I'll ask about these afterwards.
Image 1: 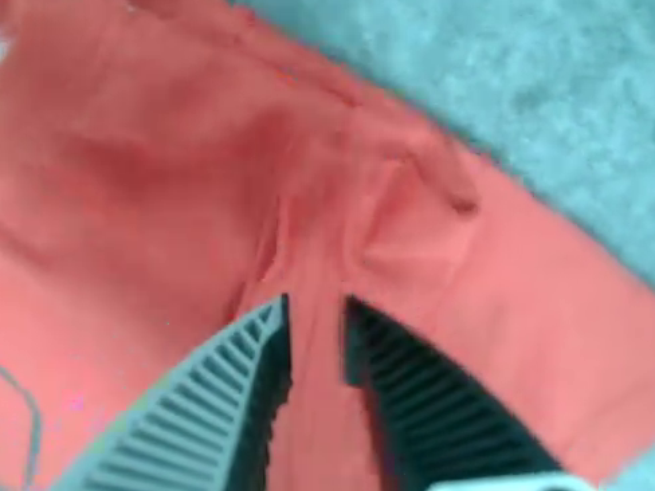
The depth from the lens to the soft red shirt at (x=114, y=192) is 13 cm.
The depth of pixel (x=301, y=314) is 14 cm.
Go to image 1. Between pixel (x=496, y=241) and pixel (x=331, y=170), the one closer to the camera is pixel (x=331, y=170).
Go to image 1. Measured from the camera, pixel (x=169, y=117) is 12 cm away.
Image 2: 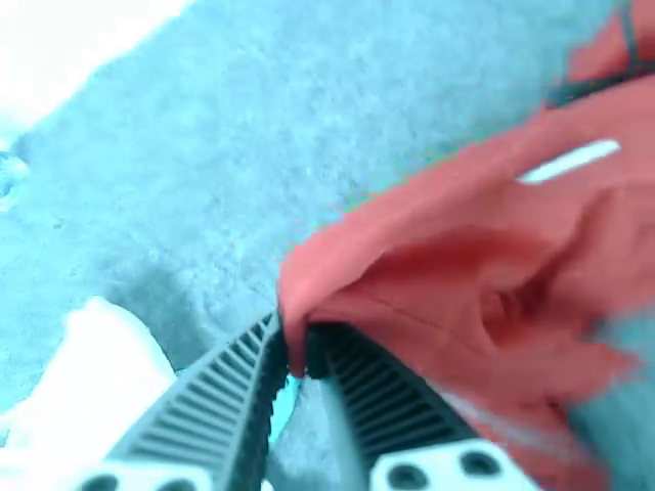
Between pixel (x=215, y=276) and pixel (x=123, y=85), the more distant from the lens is pixel (x=123, y=85).
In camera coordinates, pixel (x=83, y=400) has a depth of 29 cm.
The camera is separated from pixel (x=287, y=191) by 35 cm.
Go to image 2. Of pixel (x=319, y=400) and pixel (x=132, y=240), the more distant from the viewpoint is pixel (x=132, y=240).
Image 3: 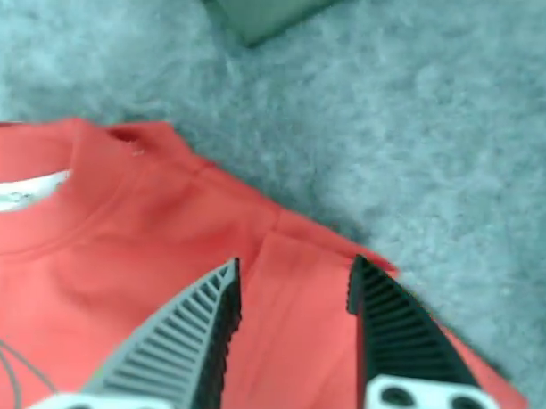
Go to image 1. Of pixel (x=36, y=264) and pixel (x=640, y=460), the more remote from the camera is pixel (x=640, y=460).
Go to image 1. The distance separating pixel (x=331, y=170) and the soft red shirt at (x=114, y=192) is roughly 5 cm.
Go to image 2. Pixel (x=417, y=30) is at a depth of 35 cm.
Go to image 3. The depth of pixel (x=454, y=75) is 14 cm.
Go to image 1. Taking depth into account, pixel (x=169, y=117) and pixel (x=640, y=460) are 16 cm apart.
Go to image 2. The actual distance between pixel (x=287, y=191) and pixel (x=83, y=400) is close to 19 cm.
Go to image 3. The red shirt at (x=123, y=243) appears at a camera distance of 15 cm.
